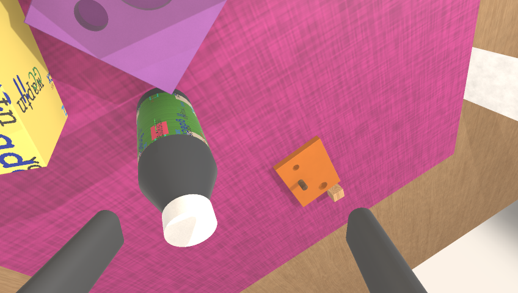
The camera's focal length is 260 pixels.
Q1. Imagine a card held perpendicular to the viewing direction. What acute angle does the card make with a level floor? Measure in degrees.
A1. 41

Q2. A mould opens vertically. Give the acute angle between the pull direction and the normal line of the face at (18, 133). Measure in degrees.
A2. 0

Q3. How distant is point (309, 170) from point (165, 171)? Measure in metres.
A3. 0.264

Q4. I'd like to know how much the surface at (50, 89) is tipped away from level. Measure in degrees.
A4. 90

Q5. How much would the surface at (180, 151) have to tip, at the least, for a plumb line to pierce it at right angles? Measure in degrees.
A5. 65

